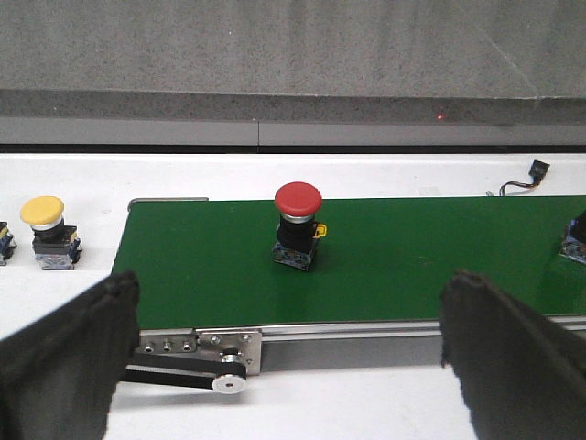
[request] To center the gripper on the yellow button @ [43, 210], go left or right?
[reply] From what I can see, left.
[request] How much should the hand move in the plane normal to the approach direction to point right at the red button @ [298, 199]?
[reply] The sideways and vertical offset from the gripper's axis to the red button @ [298, 199] is 0.7 cm to the right and 5.5 cm down.
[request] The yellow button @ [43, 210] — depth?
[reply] Looks like 43.4 cm.
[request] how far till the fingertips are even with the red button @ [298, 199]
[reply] About 24.5 cm along the axis.
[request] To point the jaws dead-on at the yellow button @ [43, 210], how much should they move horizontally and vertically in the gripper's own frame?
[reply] Move the gripper 23.4 cm to the left and 8.8 cm down.
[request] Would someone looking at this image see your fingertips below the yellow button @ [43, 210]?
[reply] Yes.
